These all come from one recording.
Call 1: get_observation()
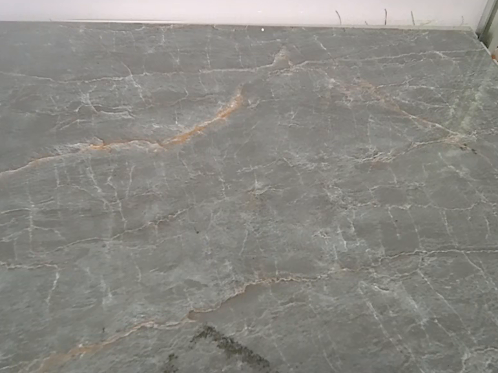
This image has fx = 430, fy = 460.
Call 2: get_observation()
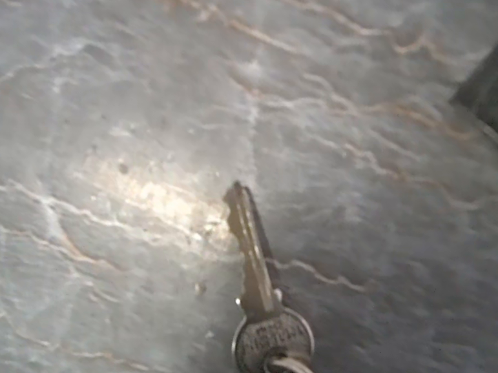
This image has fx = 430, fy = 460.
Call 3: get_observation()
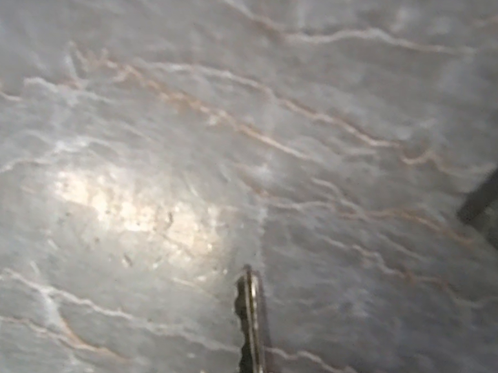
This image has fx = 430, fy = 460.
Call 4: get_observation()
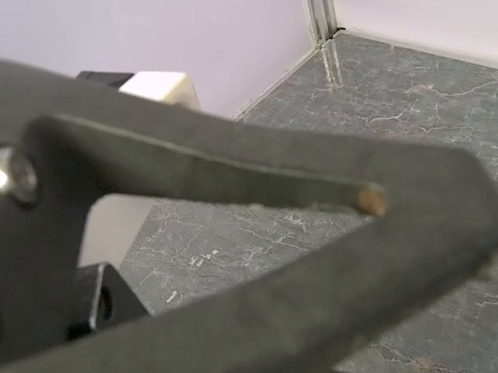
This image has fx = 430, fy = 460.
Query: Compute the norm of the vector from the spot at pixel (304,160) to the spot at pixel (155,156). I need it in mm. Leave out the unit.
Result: 22
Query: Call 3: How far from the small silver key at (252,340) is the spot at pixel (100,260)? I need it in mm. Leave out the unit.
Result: 35
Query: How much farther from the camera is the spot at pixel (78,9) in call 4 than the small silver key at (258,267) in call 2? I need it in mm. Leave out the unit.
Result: 463
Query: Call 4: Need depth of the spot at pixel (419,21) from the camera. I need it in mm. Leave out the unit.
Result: 654
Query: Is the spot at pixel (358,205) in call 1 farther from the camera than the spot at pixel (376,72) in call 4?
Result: No
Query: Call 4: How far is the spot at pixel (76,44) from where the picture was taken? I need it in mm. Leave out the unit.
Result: 559
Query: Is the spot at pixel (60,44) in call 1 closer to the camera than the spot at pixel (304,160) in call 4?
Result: No
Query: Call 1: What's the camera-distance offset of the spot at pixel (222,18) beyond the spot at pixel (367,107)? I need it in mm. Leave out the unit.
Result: 98
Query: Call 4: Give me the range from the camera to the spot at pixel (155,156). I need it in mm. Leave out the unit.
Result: 64
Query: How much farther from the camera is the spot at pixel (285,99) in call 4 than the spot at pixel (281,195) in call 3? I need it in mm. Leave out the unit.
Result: 592
